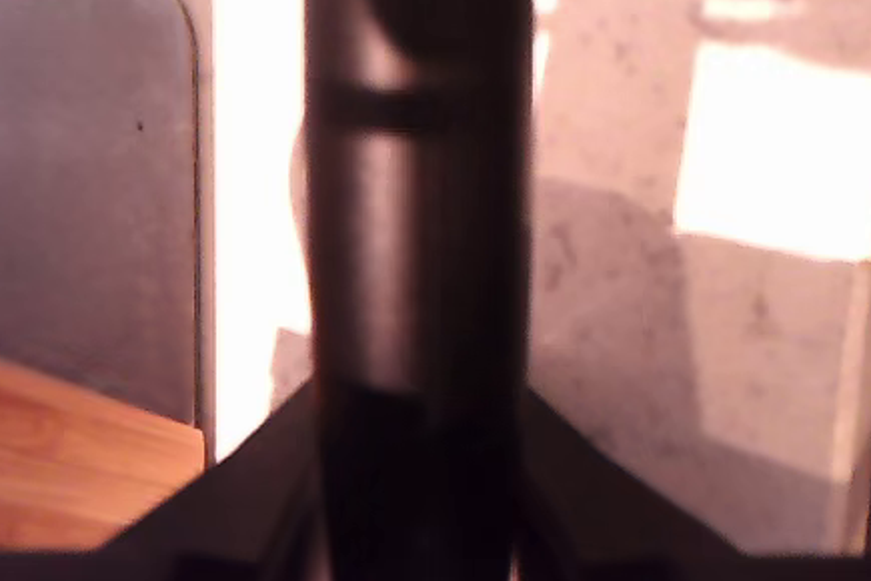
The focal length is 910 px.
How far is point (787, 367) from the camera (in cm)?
11.2
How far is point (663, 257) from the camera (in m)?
0.121
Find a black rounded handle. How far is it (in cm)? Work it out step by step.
Position in the image: (417, 95)
Edges: (307, 201), (527, 201)
Size in the image = 527 − 307 = 220 px
Physical size ≈ 1.7 cm
Distance from the camera = focal length × physical size ÷ size in the image = 910 × 1.7 ÷ 220 = 7.0 cm
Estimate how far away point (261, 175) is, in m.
0.167
